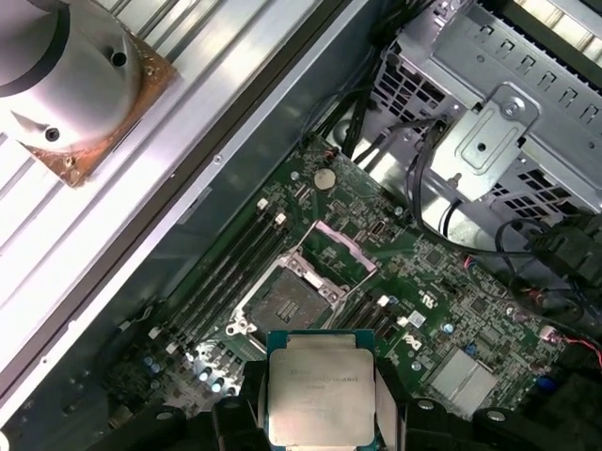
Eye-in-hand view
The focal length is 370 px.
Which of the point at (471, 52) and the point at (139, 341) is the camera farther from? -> When the point at (471, 52) and the point at (139, 341) are compared by camera distance, the farther is the point at (139, 341).
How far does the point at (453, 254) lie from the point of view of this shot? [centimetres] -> The point at (453, 254) lies at roughly 34.1 cm from the camera.
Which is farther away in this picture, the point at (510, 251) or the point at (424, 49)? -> In terms of distance to the camera, between the point at (510, 251) and the point at (424, 49) the larger belongs to the point at (510, 251).
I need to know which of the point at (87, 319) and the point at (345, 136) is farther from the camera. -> Between the point at (345, 136) and the point at (87, 319), the one that lies farther from the camera is the point at (345, 136).
